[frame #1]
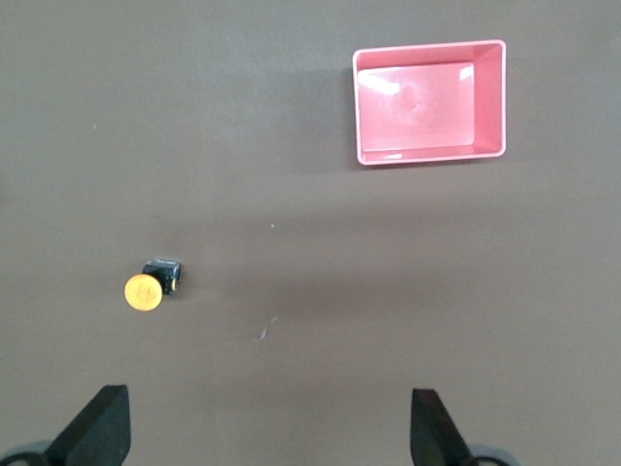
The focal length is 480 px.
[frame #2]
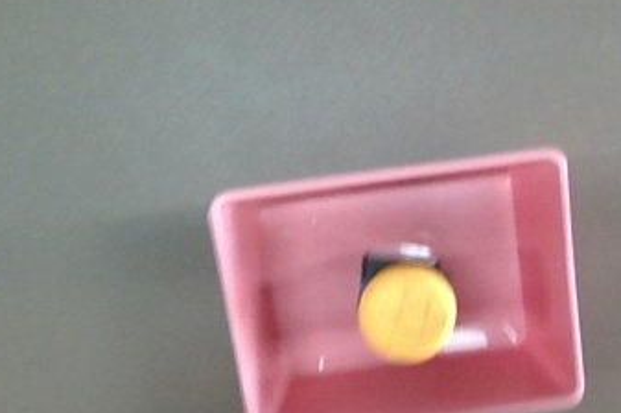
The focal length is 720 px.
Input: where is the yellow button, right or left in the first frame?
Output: left
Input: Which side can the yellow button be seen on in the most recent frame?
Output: right
